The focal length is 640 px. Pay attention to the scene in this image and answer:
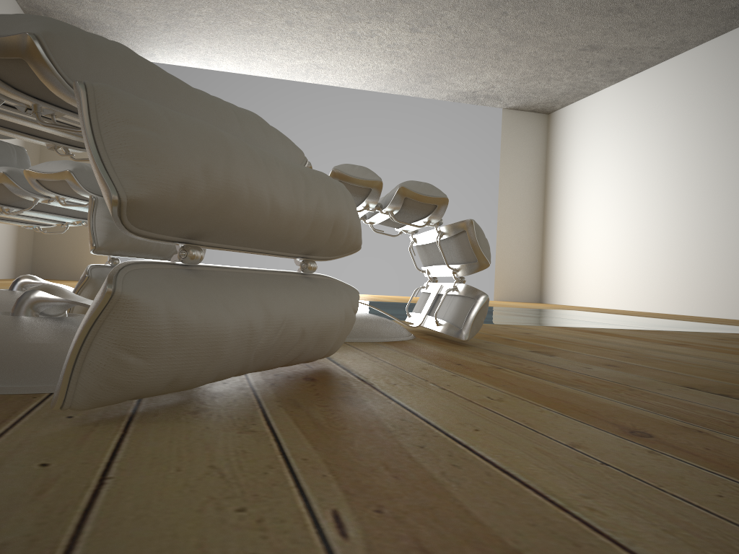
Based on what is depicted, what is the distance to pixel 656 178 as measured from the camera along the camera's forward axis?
6.24 m

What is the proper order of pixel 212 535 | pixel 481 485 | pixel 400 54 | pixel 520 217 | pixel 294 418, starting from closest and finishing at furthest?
pixel 212 535, pixel 481 485, pixel 294 418, pixel 400 54, pixel 520 217

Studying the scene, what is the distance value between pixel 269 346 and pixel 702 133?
19.5 feet

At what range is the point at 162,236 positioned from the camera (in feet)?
2.08

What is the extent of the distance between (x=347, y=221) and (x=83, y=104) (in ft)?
1.51

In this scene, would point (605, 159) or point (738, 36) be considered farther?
point (605, 159)

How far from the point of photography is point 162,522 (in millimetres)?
349

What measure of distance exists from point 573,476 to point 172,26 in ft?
20.8

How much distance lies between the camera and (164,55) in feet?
22.4

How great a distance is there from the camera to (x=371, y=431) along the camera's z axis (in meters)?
0.59

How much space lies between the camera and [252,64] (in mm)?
6972

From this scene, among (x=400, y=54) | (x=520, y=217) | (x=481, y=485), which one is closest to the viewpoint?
(x=481, y=485)

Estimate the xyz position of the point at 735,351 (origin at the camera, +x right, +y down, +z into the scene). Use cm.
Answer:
(102, 26, 179)

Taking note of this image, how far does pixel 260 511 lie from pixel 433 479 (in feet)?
0.44

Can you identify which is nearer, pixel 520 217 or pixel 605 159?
pixel 605 159

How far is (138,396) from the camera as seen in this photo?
59 cm

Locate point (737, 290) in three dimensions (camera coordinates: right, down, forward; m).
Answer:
(3.00, 0.27, 5.22)

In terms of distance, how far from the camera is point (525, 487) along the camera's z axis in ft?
1.46

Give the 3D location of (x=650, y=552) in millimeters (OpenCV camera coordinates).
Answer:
(150, 158, 342)

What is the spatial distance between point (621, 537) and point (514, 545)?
7 centimetres

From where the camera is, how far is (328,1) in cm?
530

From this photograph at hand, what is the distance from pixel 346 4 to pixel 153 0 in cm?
166

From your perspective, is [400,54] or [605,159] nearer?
[400,54]
